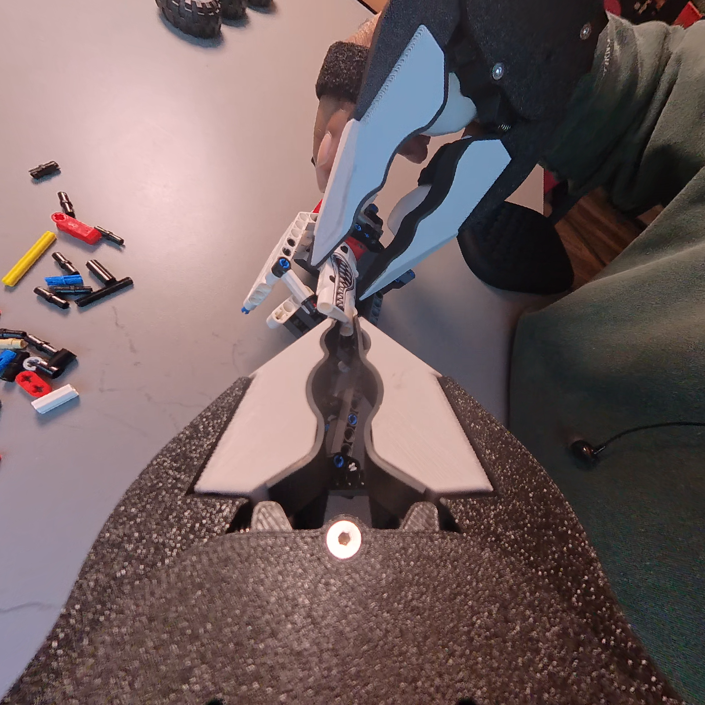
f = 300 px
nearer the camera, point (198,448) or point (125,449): point (198,448)
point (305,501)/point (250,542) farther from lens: point (305,501)
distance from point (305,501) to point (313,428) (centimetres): 1.7
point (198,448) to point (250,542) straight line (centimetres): 3.1
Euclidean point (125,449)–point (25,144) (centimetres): 21.1
